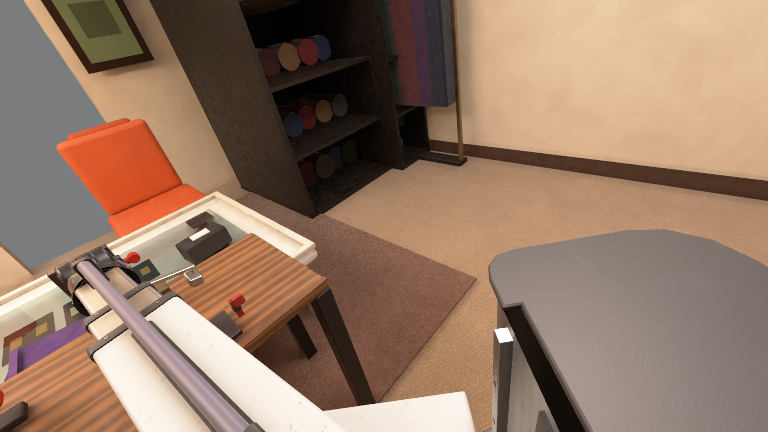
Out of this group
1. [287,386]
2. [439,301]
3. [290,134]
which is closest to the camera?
[287,386]

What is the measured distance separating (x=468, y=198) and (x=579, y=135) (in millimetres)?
1007

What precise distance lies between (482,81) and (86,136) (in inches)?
122.70

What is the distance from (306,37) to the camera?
303.5 cm

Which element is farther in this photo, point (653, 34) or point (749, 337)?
point (653, 34)

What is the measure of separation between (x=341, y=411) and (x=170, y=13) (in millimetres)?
3371

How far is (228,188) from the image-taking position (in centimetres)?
379.8

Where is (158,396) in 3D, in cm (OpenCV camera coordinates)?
(-19.6, 15.7, 27.1)

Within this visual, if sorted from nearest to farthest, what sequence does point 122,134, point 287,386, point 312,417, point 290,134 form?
point 312,417 < point 287,386 < point 122,134 < point 290,134

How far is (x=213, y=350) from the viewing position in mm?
301

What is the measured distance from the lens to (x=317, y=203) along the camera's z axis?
9.701 ft

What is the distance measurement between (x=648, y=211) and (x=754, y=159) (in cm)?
63.1

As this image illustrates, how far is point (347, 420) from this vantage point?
37.4 centimetres

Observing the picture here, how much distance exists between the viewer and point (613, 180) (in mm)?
2469

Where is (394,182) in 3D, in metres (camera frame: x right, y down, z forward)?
(0.105, -0.337, 3.127)

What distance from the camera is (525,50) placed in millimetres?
2460

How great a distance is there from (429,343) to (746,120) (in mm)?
2319

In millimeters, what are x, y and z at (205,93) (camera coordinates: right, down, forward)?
(-1699, -1166, 2962)

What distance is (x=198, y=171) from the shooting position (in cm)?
369.1

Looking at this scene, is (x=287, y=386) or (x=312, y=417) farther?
(x=287, y=386)

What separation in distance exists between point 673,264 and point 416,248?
6.654ft

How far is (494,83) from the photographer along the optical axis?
275.3 cm

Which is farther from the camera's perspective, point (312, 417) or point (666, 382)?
point (312, 417)
